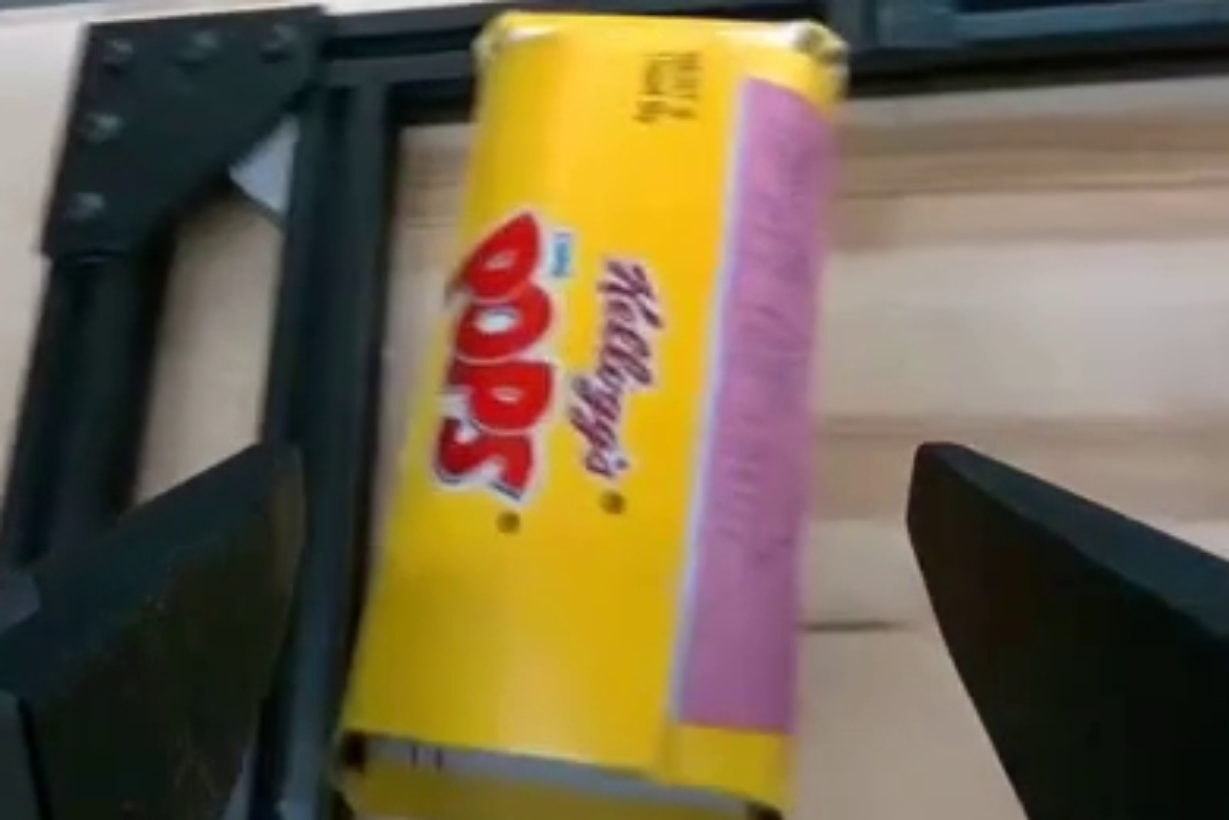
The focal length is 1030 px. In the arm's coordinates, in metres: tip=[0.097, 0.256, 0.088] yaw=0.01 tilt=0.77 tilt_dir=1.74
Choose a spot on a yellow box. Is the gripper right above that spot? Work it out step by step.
Yellow box: pixel (578, 638)
Where the gripper would land: (621, 492)
Offset right in the picture: about -0.001 m
Offset up in the picture: about -0.018 m
Picture right, in the arm's axes = (cos(yaw), sin(yaw)) = (cos(0.01), sin(0.01)) = (1.000, 0.010)
Picture up, in the arm's axes = (-sin(yaw), cos(yaw)) = (-0.010, 1.000)
Move = offset right * picture right + offset up * picture up = -0.001 * (1.000, 0.010) + (-0.018) * (-0.010, 1.000) = (-0.001, -0.018) m
New position = tip + move = (0.097, 0.256) + (-0.001, -0.018) = (0.096, 0.238) m
Length of the move = sqrt((-0.001)^2 + (-0.018)^2) = 0.018 m
Lined up (within 0.02 m)? 0.018 < 0.02, so yes
